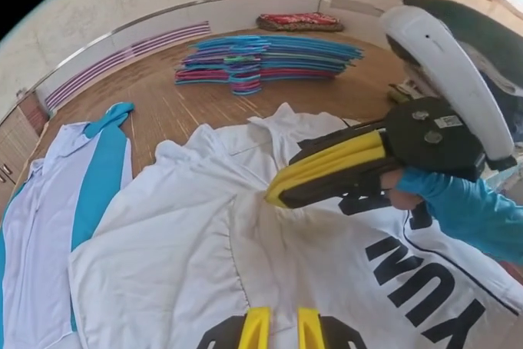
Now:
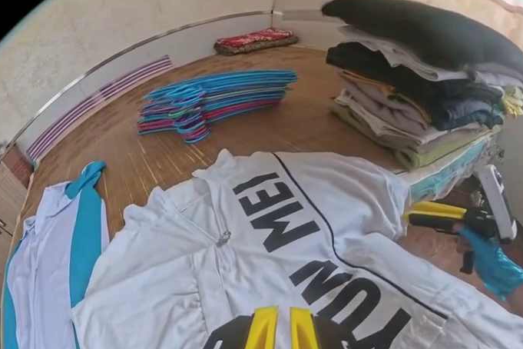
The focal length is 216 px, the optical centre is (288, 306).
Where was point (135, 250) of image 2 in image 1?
[167, 189]
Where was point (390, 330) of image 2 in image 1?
[465, 321]
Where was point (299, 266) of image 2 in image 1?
[376, 239]
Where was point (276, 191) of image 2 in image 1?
hidden
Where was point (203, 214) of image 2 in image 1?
[260, 162]
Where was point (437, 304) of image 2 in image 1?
[507, 299]
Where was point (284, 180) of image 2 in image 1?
hidden
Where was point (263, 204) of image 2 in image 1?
hidden
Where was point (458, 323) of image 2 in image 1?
out of view
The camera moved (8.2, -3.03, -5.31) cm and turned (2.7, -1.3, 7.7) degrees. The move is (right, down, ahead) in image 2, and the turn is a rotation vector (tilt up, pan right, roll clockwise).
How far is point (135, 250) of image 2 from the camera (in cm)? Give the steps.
Match in image 1: (167, 189)
Lens distortion: too large to triangulate
Estimated depth ≈ 31.0 cm
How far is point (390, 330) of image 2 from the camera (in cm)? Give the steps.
Match in image 1: (465, 321)
Lens distortion: too large to triangulate
Estimated depth ≈ 23.5 cm
